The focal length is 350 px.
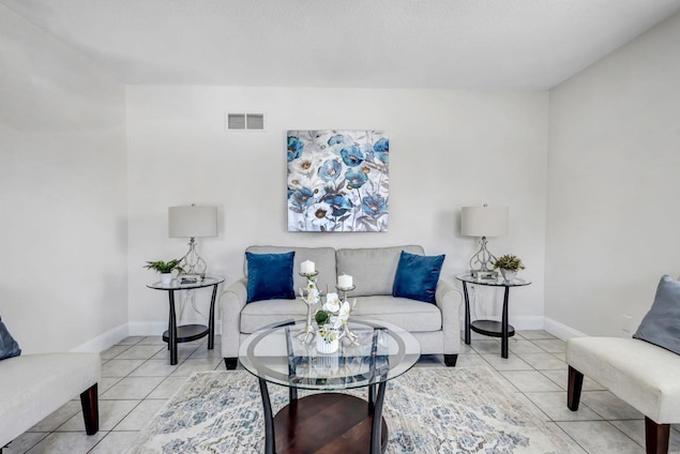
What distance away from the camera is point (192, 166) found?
3711 mm

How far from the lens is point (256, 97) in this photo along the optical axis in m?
3.72

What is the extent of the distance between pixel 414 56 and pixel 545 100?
1805mm

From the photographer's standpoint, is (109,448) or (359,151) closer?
(109,448)

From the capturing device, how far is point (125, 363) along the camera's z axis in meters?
2.98

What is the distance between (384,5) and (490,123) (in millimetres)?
2063

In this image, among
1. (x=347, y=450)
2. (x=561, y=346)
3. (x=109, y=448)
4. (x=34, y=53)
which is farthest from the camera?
(x=561, y=346)

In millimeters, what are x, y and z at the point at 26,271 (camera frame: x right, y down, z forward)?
(-2218, 314, 2501)

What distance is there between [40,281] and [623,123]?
4668 millimetres

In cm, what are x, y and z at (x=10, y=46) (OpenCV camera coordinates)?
(-225, -123, 242)

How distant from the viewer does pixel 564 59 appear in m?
3.09

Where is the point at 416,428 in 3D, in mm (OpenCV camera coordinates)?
(436, 1157, 2023)

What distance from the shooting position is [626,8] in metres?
2.32

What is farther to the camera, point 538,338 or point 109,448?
point 538,338

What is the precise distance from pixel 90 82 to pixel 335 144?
2292 millimetres

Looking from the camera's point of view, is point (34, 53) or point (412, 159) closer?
point (34, 53)

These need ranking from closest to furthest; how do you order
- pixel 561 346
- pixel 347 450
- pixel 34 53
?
pixel 347 450 → pixel 34 53 → pixel 561 346

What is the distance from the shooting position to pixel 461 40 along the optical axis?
2755mm

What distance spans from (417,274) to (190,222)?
2078 millimetres

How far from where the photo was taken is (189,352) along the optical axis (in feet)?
10.6

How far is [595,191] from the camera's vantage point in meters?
3.12

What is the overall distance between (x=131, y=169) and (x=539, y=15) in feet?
12.6

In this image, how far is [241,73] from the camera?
3377mm
